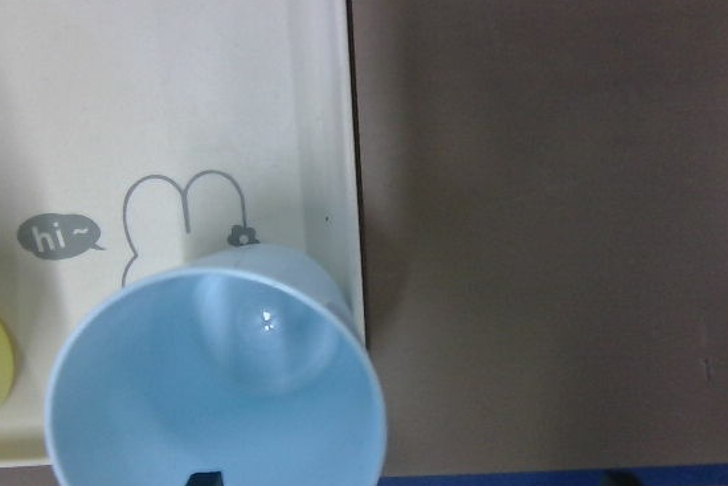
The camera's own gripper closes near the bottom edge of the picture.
Operator: how far away is the cup at x=213, y=419 from the camera in this shot
Answer in inches.
Robot: 7.7 inches
Operator: what correction lines the end effector up with the cup at x=213, y=419? horizontal and vertical
Answer in inches.
Robot: left by 2.5 inches and up by 0.1 inches
